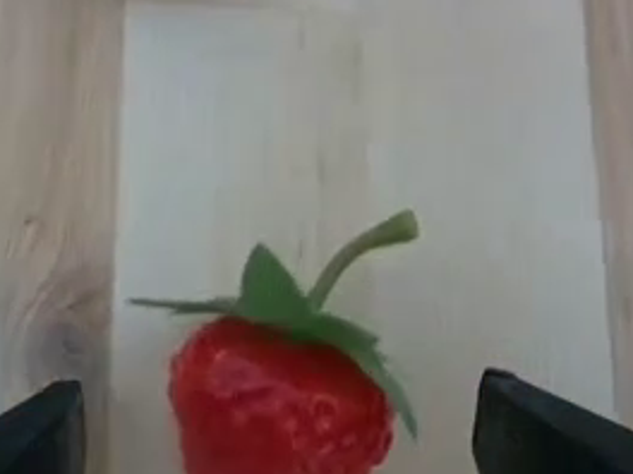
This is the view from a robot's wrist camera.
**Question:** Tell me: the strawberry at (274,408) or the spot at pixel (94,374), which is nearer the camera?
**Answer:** the strawberry at (274,408)

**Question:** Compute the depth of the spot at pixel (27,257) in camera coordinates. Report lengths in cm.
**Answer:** 12.4 centimetres

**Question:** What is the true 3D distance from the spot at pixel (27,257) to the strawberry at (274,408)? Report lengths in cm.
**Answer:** 5.3 centimetres

